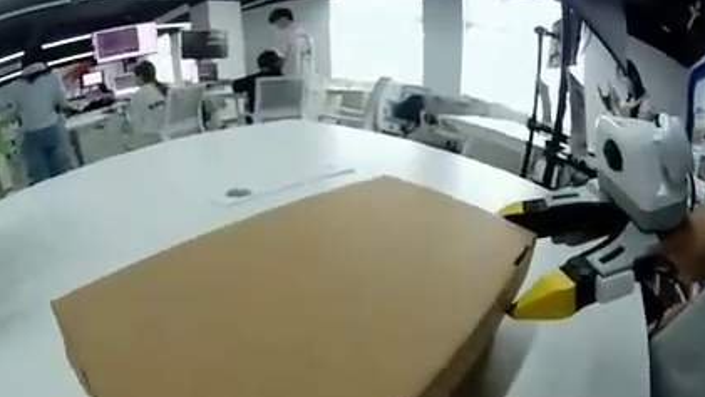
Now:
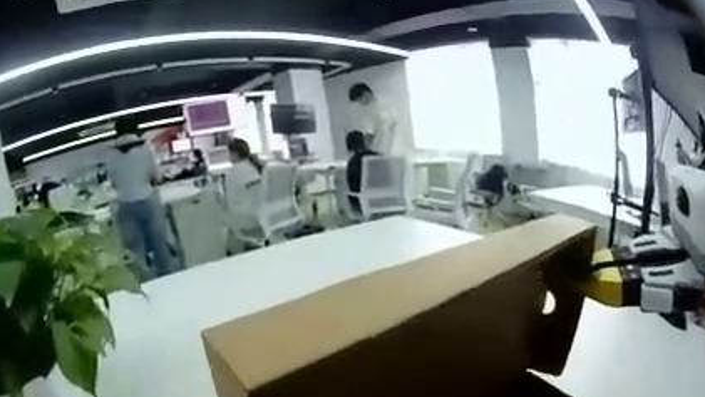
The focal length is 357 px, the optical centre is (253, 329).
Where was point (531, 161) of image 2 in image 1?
[452, 95]
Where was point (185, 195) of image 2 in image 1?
[90, 121]
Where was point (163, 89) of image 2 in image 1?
[77, 24]
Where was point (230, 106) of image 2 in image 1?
[140, 33]
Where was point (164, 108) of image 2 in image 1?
[77, 42]
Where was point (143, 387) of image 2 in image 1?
[13, 255]
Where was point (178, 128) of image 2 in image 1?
[89, 62]
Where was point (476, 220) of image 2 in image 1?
hidden
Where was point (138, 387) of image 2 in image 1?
[9, 256]
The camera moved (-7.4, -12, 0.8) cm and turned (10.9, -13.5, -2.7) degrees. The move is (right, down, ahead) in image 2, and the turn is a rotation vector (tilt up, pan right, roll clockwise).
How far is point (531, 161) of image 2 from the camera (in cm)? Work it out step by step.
Same point in image 1: (452, 95)
Lens distortion: too large to triangulate
Depth ~ 315.6 cm
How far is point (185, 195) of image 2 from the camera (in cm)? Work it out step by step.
Same point in image 1: (90, 121)
Lens distortion: too large to triangulate
Depth ~ 305.7 cm
